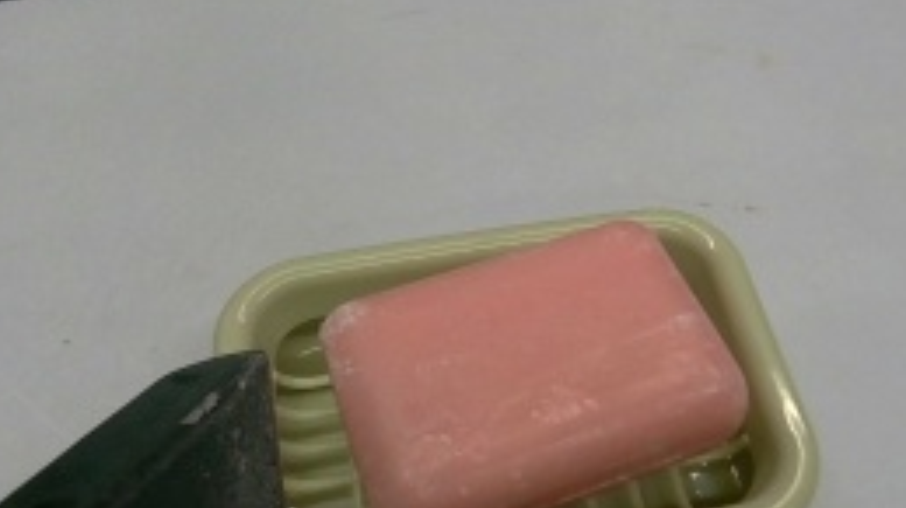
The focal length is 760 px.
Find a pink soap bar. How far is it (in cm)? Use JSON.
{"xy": [536, 376], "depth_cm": 14.6}
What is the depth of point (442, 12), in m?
0.274
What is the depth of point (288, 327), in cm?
17.9
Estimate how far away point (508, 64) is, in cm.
26.0
